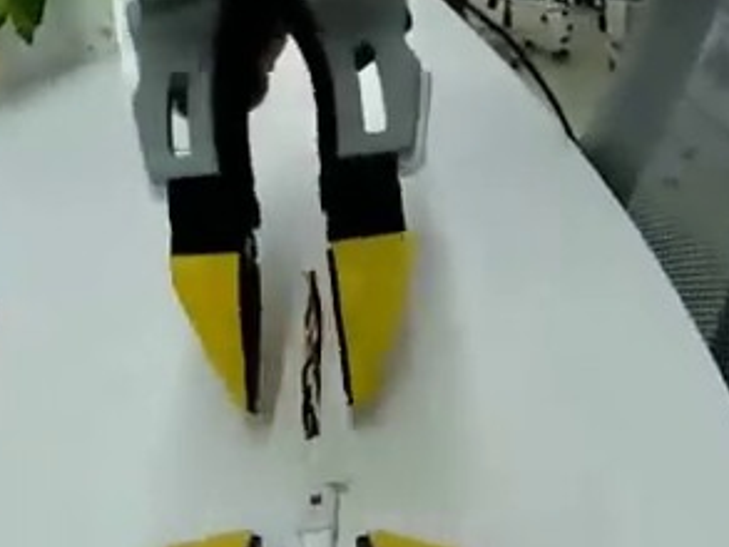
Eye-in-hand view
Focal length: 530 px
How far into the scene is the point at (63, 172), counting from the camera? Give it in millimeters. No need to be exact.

approx. 323 mm

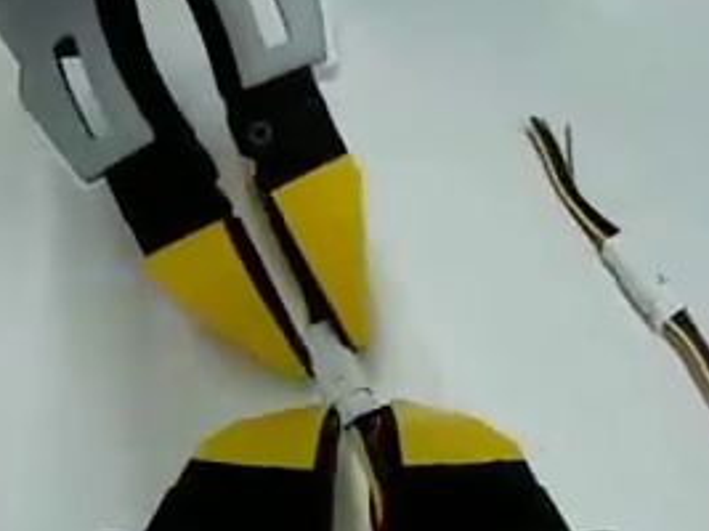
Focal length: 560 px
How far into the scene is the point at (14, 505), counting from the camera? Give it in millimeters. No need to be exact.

approx. 129 mm

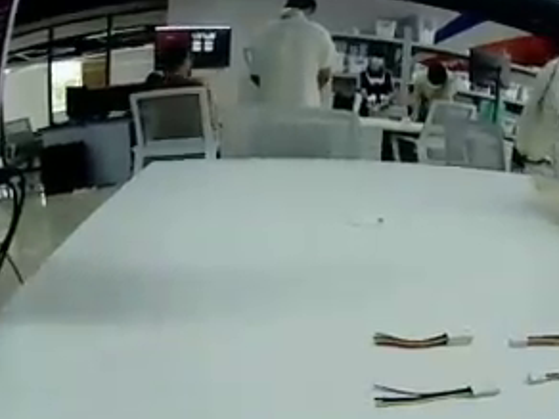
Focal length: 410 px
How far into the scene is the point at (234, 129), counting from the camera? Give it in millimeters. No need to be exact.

approx. 1330 mm

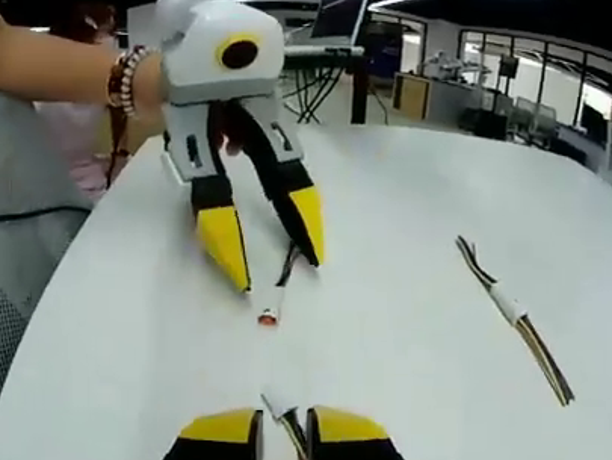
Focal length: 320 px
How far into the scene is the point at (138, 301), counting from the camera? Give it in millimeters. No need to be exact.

approx. 174 mm

